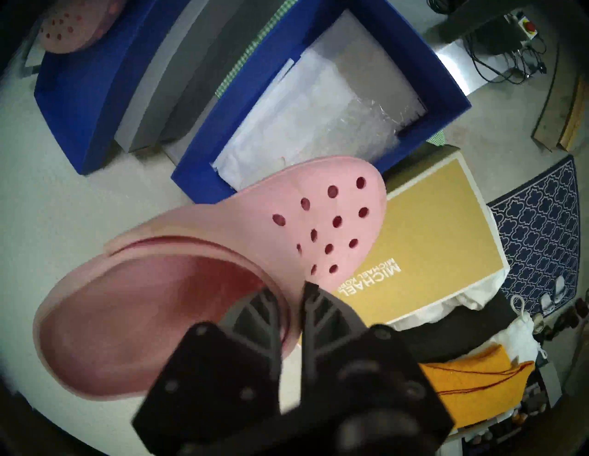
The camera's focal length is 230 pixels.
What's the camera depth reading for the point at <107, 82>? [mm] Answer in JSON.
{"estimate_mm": 197}
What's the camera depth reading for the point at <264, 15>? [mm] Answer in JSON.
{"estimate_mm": 216}
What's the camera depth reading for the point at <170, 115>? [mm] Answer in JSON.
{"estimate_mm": 254}
